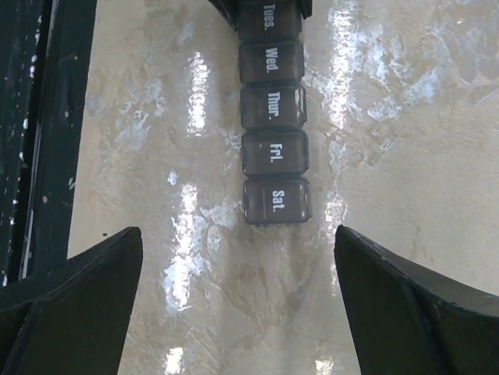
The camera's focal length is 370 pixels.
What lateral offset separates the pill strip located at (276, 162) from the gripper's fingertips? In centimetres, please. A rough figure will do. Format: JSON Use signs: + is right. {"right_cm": 2}
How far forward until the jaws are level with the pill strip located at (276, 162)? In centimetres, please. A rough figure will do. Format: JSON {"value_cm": 7}
